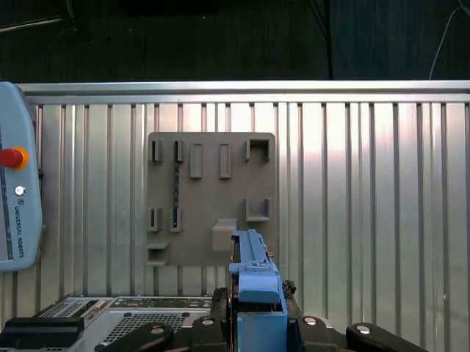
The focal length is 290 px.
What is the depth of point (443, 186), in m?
0.473
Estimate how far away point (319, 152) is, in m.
0.479
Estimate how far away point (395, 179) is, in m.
0.476
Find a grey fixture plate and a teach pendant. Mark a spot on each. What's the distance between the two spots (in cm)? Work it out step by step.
Grey fixture plate: pixel (212, 198), depth ~ 46.6 cm
Teach pendant: pixel (15, 176), depth ~ 44.0 cm
Gap in the image plane ~ 30.2 cm
Depth gap = 46.6 - 44.0 = 2.6 cm
Total distance = sqrt(gap in the image plane**2 + depth gap**2) = sqrt(30.2**2 + 2.6**2) = 30.3 cm
